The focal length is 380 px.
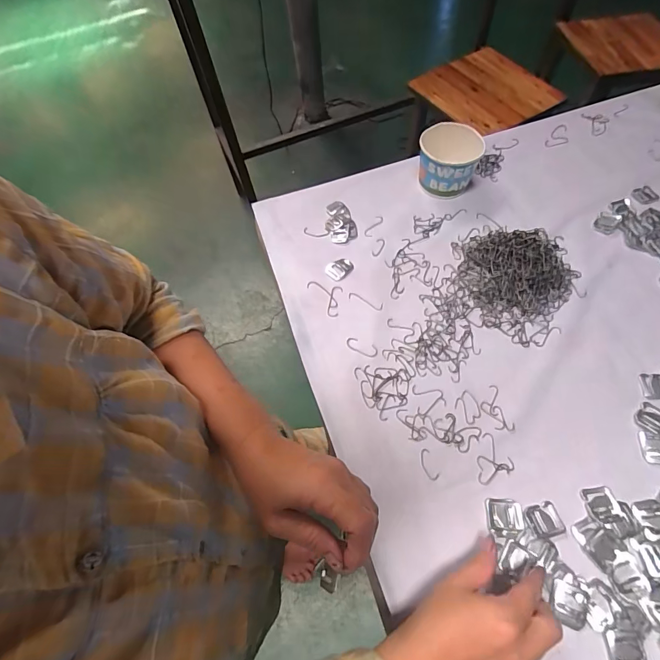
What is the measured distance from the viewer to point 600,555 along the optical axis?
37.2 cm

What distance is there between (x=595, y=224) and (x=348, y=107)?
5.803 feet

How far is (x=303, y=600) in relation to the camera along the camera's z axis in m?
1.04

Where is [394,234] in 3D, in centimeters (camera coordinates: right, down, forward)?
(9.8, -14.5, 56.8)

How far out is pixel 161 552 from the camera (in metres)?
0.23

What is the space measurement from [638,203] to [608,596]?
20.66 inches

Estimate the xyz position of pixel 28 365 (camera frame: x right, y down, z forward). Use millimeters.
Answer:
(-152, 18, 202)

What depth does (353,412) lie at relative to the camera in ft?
1.51

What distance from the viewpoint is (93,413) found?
8.78 inches

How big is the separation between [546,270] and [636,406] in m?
0.19

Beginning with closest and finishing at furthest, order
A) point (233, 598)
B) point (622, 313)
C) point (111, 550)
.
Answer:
point (111, 550) → point (233, 598) → point (622, 313)

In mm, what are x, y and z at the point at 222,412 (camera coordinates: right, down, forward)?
(-87, 66, 320)

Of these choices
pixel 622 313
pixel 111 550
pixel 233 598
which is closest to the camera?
pixel 111 550

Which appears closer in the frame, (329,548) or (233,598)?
(329,548)

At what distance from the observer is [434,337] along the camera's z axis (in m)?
0.49

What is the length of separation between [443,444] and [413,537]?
101 millimetres

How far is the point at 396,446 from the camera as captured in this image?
1.442 ft

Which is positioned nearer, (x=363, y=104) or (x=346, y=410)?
(x=346, y=410)

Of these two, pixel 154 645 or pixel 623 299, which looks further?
pixel 623 299

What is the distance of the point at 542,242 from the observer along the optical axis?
0.50 meters

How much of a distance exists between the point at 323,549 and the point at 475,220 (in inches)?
19.46

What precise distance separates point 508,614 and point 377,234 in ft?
1.51

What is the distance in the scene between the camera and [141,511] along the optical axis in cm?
22.7
